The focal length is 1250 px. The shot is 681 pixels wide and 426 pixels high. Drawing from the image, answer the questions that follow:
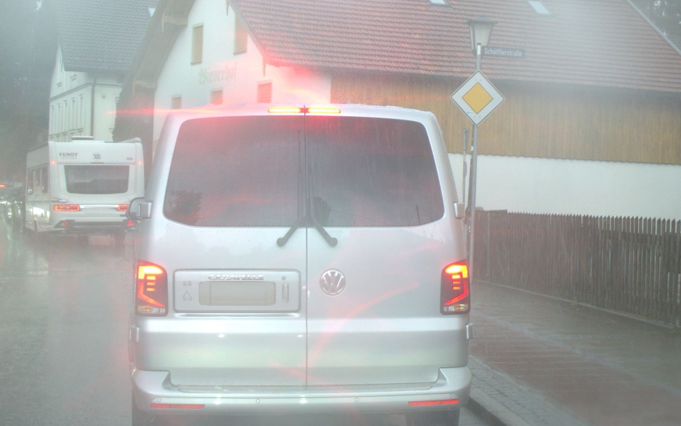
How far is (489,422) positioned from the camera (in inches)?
248

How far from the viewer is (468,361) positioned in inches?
249

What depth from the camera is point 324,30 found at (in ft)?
118

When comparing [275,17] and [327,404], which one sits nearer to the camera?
[327,404]

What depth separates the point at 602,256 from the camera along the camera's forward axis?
1392 cm

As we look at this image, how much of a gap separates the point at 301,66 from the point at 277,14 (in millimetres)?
2313

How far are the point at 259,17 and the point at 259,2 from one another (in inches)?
39.6

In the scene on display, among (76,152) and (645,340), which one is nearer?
(645,340)

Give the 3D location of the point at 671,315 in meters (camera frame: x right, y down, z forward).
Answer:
(3.23, 0.99, 12.17)

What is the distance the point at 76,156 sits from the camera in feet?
97.2

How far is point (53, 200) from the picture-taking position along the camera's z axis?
2943 cm

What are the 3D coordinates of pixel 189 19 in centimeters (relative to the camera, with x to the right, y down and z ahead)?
(-517, -656, 4262)

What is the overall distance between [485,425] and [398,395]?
1.50 ft

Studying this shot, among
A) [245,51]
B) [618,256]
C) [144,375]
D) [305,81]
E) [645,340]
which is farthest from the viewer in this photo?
[245,51]

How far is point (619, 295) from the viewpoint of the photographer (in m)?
13.7

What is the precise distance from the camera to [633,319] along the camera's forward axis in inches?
507

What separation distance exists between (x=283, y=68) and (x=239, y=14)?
167 inches

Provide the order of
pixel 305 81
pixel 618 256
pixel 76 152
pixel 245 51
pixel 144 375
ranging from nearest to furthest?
pixel 144 375 < pixel 618 256 < pixel 76 152 < pixel 305 81 < pixel 245 51

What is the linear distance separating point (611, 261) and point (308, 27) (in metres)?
23.4

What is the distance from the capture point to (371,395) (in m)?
6.30

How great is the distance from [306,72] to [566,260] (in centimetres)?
2044

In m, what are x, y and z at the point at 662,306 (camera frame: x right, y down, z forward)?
(3.16, 0.91, 12.23)
